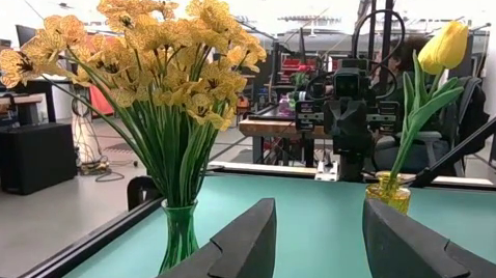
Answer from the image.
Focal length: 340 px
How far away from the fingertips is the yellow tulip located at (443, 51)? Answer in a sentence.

Right now, the yellow tulip located at (443, 51) is 381 millimeters from the gripper tips.

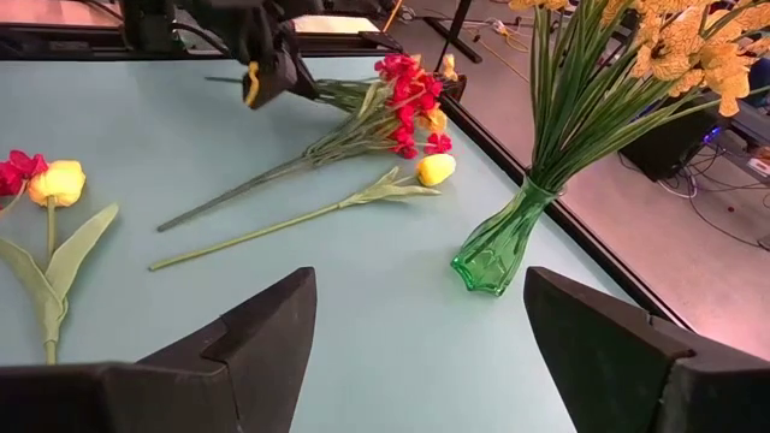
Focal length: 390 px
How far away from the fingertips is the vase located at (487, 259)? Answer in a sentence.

Right now, the vase located at (487, 259) is 255 millimeters from the gripper tips.

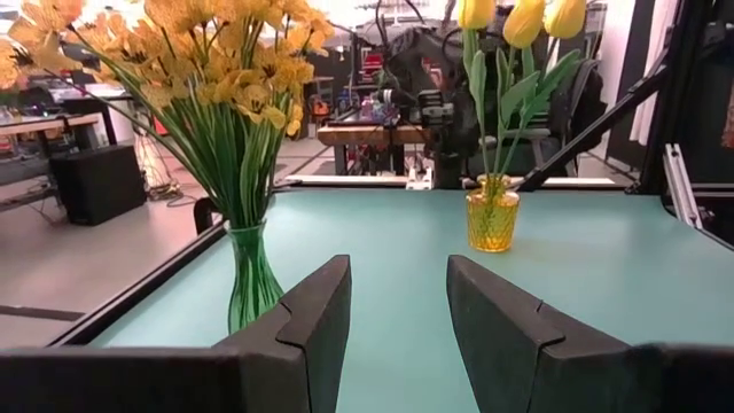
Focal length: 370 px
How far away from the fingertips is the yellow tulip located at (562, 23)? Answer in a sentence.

Right now, the yellow tulip located at (562, 23) is 370 millimeters from the gripper tips.

